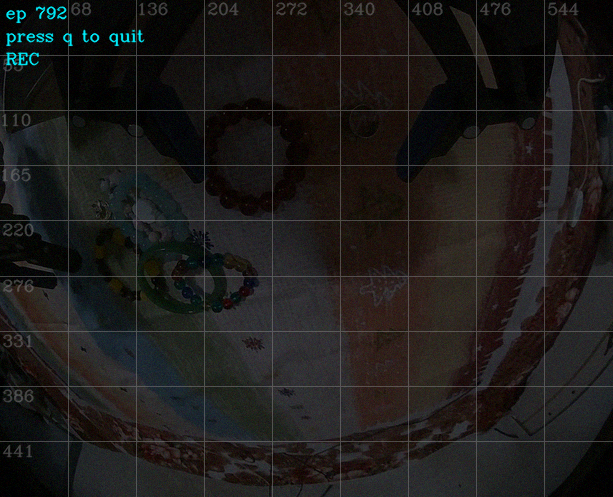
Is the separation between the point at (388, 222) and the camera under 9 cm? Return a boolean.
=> False
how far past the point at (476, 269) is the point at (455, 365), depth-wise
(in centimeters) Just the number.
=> 8.8
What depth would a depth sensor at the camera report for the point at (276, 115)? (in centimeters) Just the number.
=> 11.9
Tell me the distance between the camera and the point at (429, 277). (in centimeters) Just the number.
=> 18.8
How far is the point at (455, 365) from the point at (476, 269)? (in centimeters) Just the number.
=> 20.1
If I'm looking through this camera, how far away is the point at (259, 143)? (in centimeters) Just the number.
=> 13.3
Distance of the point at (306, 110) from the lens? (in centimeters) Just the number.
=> 12.3
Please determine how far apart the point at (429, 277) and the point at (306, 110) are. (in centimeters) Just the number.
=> 16.8
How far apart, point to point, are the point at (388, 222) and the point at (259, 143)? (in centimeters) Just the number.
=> 10.3
